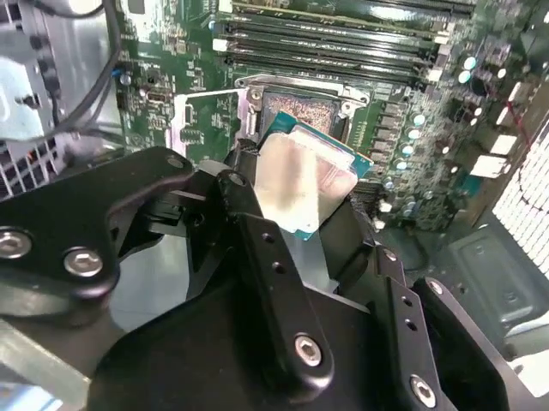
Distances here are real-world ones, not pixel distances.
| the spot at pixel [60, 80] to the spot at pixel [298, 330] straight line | 30 centimeters. |
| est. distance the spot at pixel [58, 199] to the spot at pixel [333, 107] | 22 centimeters. |
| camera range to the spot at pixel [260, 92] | 25 centimeters. |
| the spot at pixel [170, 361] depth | 6 centimeters. |
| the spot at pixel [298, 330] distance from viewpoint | 6 centimeters. |
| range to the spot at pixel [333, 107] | 26 centimeters. |
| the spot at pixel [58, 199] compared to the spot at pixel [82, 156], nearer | The spot at pixel [58, 199]. |
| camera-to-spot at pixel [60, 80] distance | 27 centimeters. |
